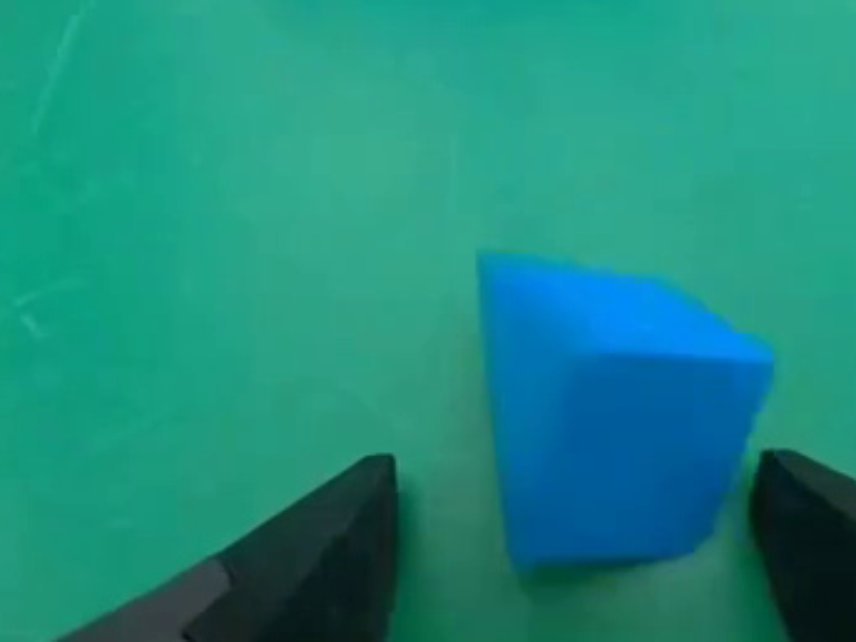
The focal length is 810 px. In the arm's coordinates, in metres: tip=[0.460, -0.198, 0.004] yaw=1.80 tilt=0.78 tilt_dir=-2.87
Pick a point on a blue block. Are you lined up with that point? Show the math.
Blue block: at (618, 416)
Where the gripper would land if lowered straight down: (576, 485)
Offset right in the picture ≈ 0.005 m
Offset up in the picture ≈ 0.004 m
Picture right, in the arm's axes = (cos(yaw), sin(yaw)) = (cos(1.80), sin(1.80)) = (-0.227, 0.974)
Picture up, in the arm's axes = (-sin(yaw), cos(yaw)) = (-0.974, -0.227)
Move = offset right × picture right + offset up × picture up = 0.005 × (-0.227, 0.974) + 0.004 × (-0.974, -0.227) = (-0.005, 0.004) m
Target = tip + move = (0.460, -0.198) + (-0.005, 0.004) = (0.455, -0.194) m
Distance to move = √((-0.005)² + 0.004²) = 0.006 m
Lined up (within 0.02 m)? 0.006 < 0.02, so yes
